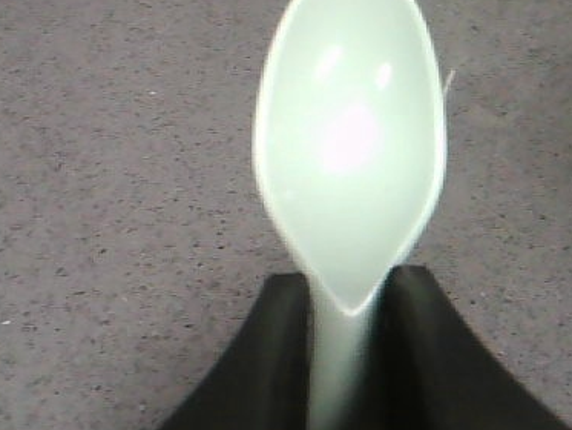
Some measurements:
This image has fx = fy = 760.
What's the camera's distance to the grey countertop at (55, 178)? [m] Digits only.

0.468

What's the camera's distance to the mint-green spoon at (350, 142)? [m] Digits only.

0.136

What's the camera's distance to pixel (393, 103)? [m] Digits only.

0.134

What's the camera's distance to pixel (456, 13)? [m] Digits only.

0.589

